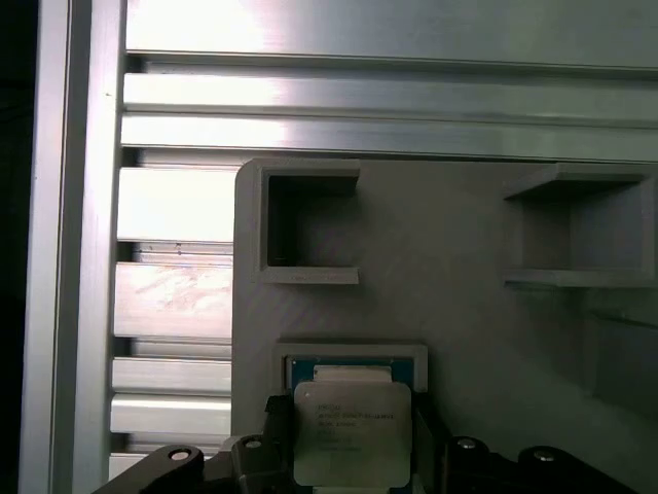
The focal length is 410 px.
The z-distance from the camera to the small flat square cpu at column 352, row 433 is 14.5 centimetres.
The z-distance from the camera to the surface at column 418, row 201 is 16.5 centimetres.
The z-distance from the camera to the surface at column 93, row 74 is 17.3 centimetres.
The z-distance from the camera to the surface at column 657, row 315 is 16.4 centimetres.
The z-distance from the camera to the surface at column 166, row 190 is 17.2 centimetres.
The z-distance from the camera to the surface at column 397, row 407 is 14.5 centimetres.
